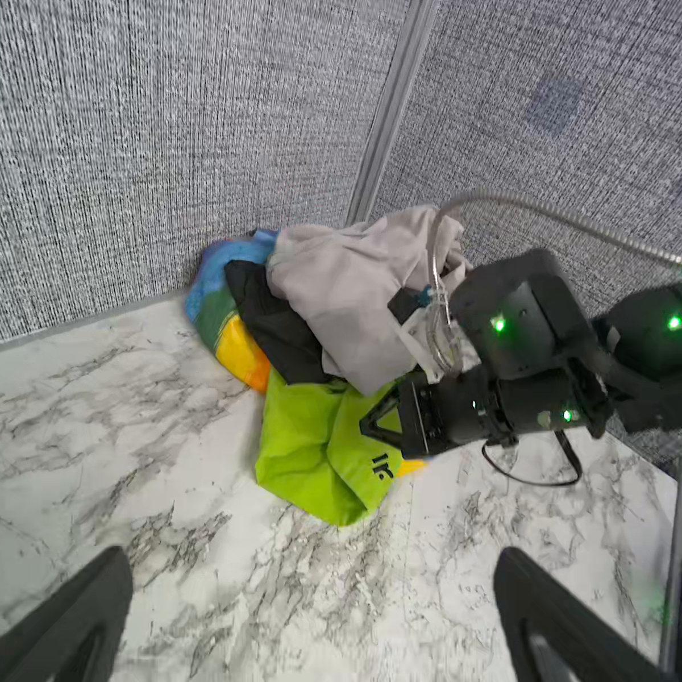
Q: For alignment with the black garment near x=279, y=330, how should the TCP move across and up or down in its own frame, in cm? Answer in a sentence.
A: Aligning the claw with the black garment near x=279, y=330 in the gripper's frame takes 3.6 cm to the left and 11.4 cm down.
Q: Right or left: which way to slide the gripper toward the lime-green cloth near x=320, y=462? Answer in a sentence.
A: With the gripper as reference, the lime-green cloth sits to the right.
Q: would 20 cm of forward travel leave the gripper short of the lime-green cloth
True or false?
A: True
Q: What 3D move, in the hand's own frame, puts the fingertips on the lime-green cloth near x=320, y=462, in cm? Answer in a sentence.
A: Measured from the fingertips in the gripper frame, the lime-green cloth near x=320, y=462 lies 1.5 cm to the right, 22.0 cm down and 27.9 cm forward.
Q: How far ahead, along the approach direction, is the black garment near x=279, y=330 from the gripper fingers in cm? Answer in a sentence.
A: The forward distance from the fingertips along the gripper's pointing direction to the black garment near x=279, y=330 is 39.4 cm.
